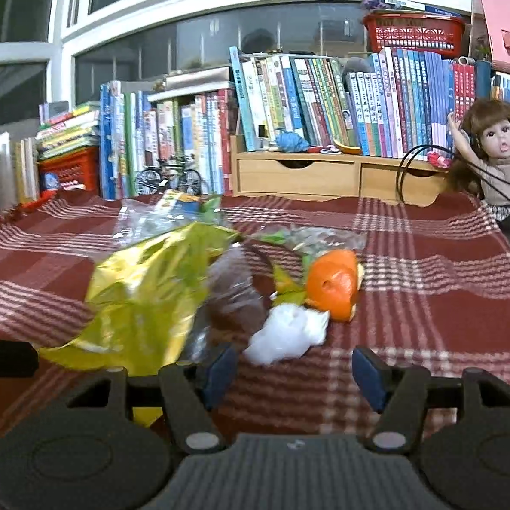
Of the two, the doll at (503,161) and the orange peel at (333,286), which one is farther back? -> the doll
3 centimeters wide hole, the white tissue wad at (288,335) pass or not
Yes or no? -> no
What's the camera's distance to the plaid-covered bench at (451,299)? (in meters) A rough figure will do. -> 0.27 meters
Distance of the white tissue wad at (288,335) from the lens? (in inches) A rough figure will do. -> 8 inches
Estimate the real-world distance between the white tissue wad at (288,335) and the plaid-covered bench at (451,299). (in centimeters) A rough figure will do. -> 17 centimeters
